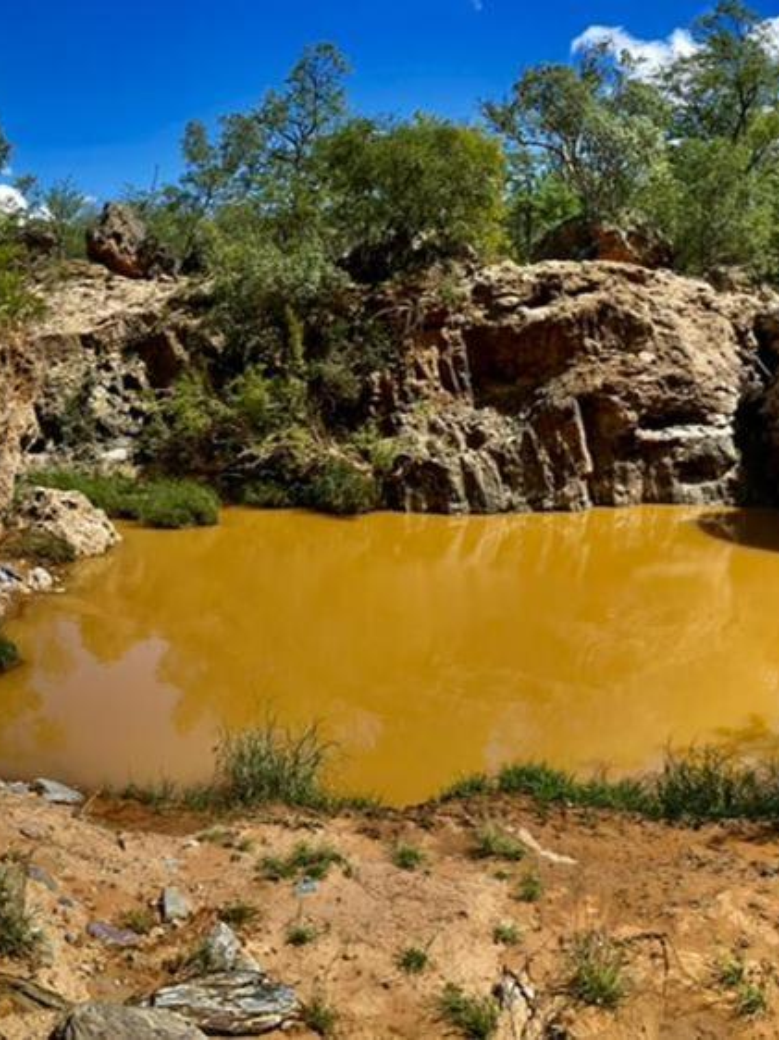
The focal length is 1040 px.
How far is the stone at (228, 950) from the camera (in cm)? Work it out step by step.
Edges: (205, 968), (262, 968)
Actual span ≈ 24.7 cm
Apparent span = 262 − 205 = 57 px
Depth = focal length × actual span ÷ apparent span = 1040 × 24.7 ÷ 57 = 450.7 cm
